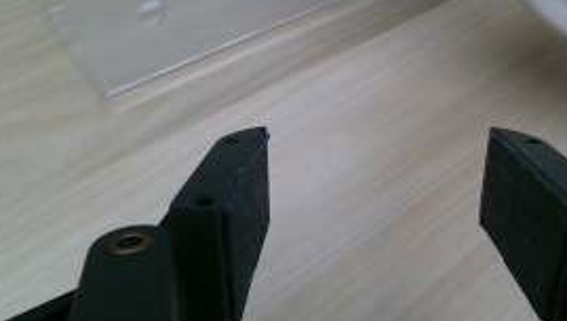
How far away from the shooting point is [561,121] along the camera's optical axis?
0.20 m

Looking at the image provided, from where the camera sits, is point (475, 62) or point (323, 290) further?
point (475, 62)

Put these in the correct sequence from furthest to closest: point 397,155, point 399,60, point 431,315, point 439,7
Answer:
point 439,7 > point 399,60 > point 397,155 > point 431,315

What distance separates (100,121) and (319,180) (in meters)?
0.09

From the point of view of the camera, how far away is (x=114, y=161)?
0.19 m

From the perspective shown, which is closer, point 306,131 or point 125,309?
point 125,309

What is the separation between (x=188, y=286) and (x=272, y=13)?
171mm

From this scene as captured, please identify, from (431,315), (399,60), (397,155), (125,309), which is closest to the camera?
(125,309)

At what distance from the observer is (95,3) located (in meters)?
0.17

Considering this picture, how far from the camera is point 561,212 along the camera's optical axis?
0.232 feet

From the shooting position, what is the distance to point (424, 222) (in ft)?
0.57

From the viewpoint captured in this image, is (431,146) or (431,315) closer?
(431,315)

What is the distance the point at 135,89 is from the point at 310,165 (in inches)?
3.31

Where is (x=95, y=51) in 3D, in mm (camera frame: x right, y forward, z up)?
(-70, 184, 41)

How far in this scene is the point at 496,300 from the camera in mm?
157

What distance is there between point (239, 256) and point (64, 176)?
4.95 inches

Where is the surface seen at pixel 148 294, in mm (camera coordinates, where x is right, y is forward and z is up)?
(-18, 63, -18)

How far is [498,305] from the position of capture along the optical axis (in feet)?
0.51

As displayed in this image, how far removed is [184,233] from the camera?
7.8cm

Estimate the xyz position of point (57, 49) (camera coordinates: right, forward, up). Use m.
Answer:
(-0.100, 0.222, 0.050)

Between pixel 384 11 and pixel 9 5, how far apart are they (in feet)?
0.61

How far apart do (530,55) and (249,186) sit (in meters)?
0.21

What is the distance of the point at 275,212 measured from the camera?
0.580 feet
